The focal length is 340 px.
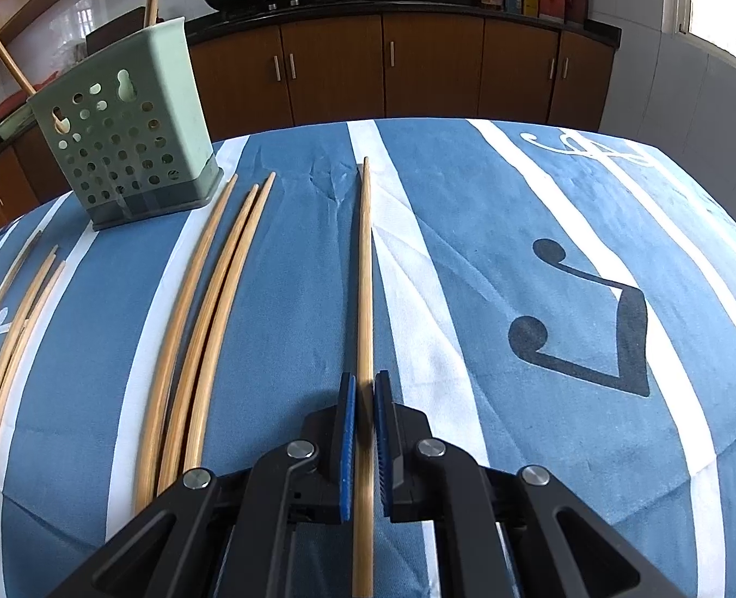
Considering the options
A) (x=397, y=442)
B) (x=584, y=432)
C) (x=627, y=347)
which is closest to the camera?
(x=397, y=442)

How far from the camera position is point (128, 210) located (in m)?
0.217

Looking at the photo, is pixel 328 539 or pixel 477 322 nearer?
pixel 328 539

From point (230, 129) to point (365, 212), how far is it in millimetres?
1304

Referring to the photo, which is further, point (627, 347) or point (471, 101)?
point (471, 101)

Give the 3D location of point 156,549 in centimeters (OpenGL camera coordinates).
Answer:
(-4.4, -5.3, -4.5)

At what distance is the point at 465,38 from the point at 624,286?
1.337 m

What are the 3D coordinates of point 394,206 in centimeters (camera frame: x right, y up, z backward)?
(1.7, 5.9, -21.0)

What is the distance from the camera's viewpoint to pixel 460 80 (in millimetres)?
1140

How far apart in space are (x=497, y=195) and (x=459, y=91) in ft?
4.203

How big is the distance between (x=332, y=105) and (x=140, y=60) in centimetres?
123.1

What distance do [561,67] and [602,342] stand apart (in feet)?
5.249

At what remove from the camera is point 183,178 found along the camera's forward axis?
0.678ft

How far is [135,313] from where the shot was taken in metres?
0.160

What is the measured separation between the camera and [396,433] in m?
0.087

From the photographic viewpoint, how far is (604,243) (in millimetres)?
186

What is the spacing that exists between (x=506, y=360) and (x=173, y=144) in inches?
9.42

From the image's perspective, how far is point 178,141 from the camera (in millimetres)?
184

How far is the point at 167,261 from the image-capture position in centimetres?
18.8

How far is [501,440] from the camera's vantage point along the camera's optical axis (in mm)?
113

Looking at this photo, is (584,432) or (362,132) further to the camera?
(362,132)

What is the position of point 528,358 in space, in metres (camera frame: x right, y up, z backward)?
(0.071, -0.026, -0.136)

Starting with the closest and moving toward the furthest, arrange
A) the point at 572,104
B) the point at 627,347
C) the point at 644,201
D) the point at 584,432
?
the point at 584,432 → the point at 627,347 → the point at 644,201 → the point at 572,104
